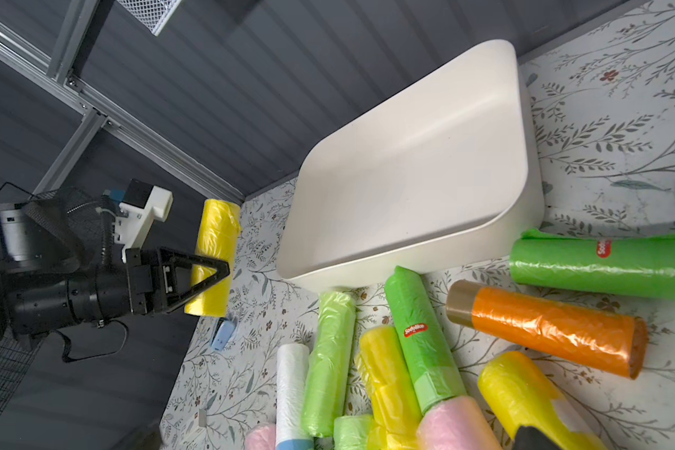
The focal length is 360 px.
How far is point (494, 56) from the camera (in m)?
0.432
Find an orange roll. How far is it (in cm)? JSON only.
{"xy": [597, 338], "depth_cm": 25.7}
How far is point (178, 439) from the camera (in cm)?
65.0
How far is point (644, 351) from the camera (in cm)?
26.8
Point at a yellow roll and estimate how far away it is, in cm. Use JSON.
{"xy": [381, 361], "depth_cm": 36.8}
